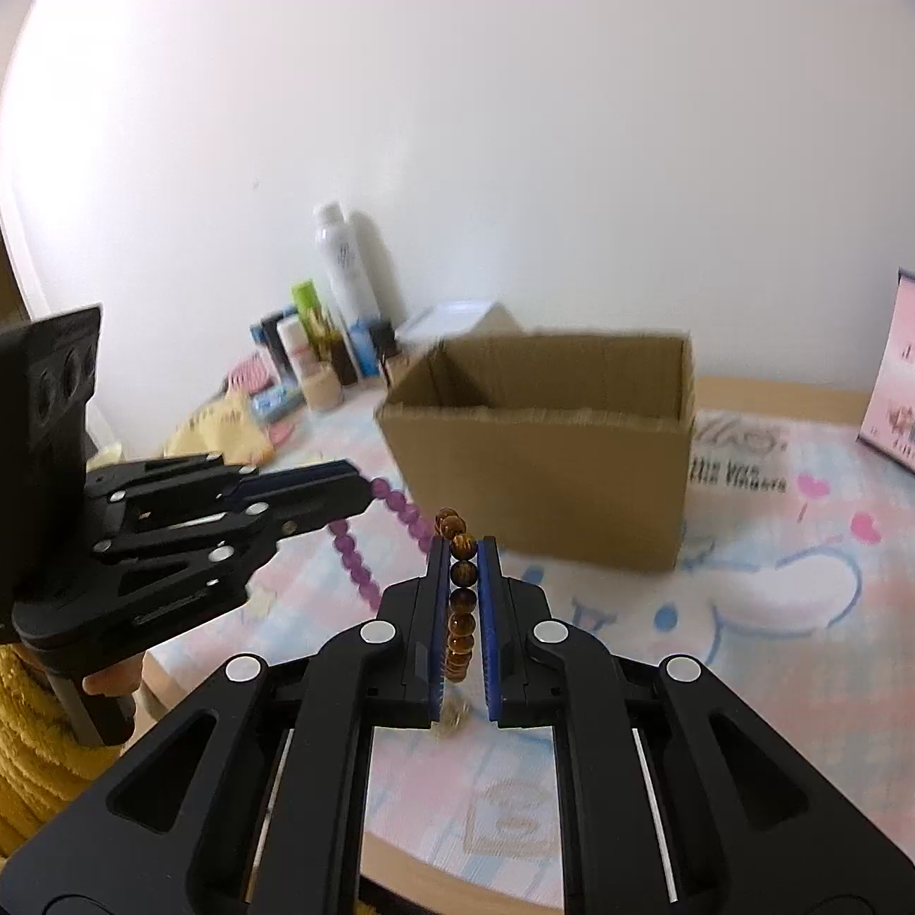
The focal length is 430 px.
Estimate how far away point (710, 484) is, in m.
0.29
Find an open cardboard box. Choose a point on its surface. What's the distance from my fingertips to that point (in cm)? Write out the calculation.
Where the fingertips would meet: at (464, 564), depth: about 12.9 cm
Open cardboard box: at (547, 458), depth: about 21.5 cm
Forward = object depth - fingertip depth = 21.5 - 12.9 = 8.6 cm
Right of the fingertips: about 4.3 cm
Down from the fingertips: about -3.0 cm
Distance = sqrt(forward^2 + right^2 + down^2) = sqrt(8.6^2 + 4.3^2 + (-3.0)^2) = 10.1 cm
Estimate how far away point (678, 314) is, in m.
0.40
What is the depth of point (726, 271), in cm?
34.5
